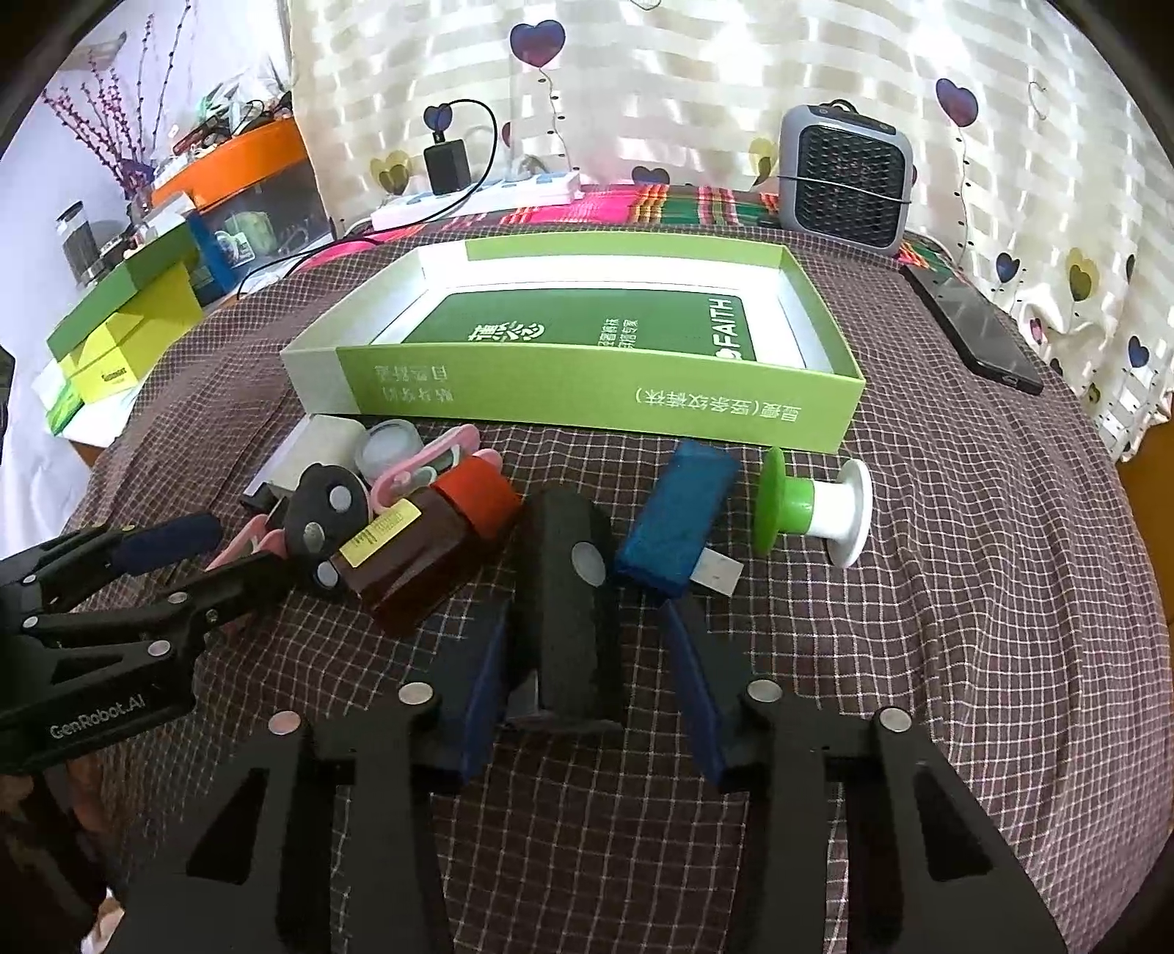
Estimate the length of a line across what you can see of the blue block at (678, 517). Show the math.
True span ~ 2.1 cm
Endpoints: (645, 503), (709, 531)
Span in pixels = sqrt((709 - 645)**2 + (531 - 503)**2) = 70 px
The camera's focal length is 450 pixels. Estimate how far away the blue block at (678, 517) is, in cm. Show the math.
Depth = focal length * true span / span in pixels = 450 * 2.1 / 70 = 13.5 cm
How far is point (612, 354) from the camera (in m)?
0.141
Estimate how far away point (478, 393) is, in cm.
16.3
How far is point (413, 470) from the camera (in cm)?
15.1
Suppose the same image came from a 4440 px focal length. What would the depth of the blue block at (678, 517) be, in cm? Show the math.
Depth = focal length * true span / span in pixels = 4440 * 2.1 / 70 = 133.2 cm
